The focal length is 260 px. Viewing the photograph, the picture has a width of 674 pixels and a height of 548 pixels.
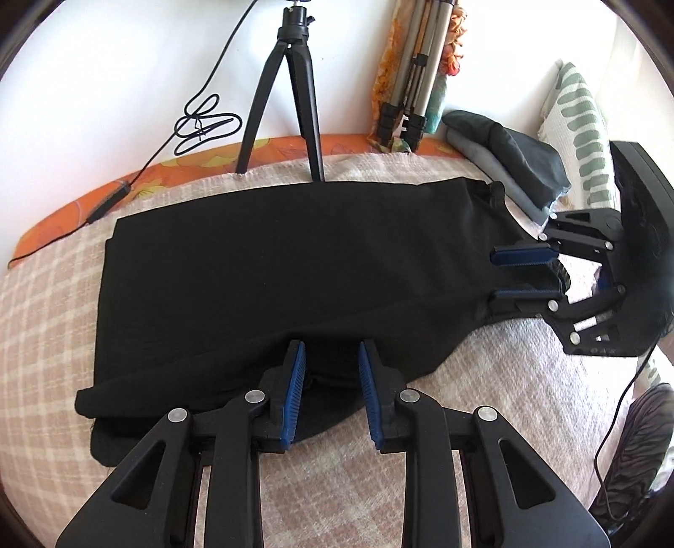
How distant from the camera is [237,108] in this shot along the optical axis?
27.4 centimetres

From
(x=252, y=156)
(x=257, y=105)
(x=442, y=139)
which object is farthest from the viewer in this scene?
(x=442, y=139)

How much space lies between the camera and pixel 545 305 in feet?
0.421

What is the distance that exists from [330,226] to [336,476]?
18.9 cm

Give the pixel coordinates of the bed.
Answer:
[50,304]

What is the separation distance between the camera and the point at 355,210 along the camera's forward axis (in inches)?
9.27

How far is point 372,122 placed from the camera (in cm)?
34.6

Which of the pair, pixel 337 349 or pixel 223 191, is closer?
pixel 337 349

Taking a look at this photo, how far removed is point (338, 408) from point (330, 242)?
0.420ft

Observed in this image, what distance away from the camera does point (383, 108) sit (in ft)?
1.054

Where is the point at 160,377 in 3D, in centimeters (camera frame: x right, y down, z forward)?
(-10.2, 5.8, 12.2)

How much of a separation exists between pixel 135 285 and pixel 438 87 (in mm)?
450

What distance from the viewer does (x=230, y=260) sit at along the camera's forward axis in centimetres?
18.5

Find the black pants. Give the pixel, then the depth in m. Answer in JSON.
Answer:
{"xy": [286, 269], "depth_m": 0.188}

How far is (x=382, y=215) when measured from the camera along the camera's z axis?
0.238m

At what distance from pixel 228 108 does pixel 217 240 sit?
0.696 ft

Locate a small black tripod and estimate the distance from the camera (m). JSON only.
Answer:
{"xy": [303, 84], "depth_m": 0.200}

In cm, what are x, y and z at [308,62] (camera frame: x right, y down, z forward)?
(-2.3, -21.3, 18.6)

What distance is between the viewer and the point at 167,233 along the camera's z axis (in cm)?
19.0

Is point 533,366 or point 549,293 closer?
point 549,293
